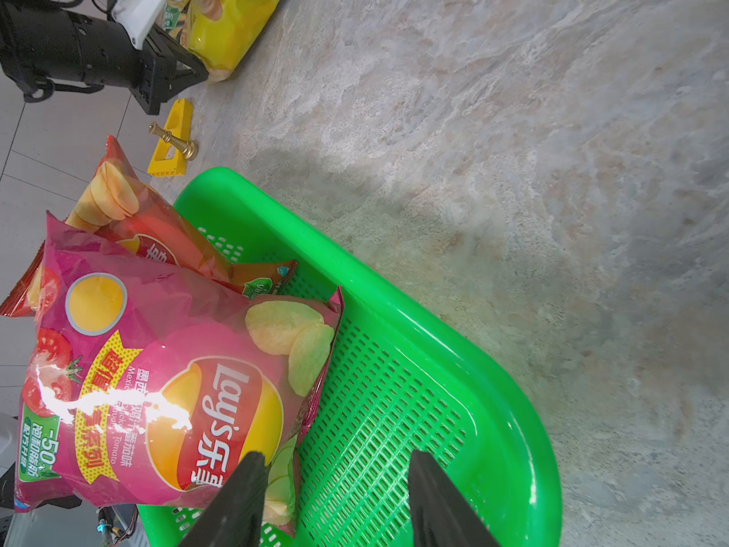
Query: From the camera, how far is the point at (295, 516)? Reply in plain English.
Result: Close to 266 millimeters.
Query: Looking at this photo, what's the depth of the point at (415, 492)? Reply in plain English.
Result: Around 88 millimeters.
Query: Kindly provide the distance between the point at (389, 183) and the point at (295, 516). Reply in plain English.
Result: That's roughly 307 millimeters.
Query: What is the distance between the camera and the point at (220, 207)? Reply in plain English.
Result: Roughly 308 millimeters.
Query: please estimate depth for the point at (315, 336)
Reply in plain English.
Result: Maybe 229 millimeters.
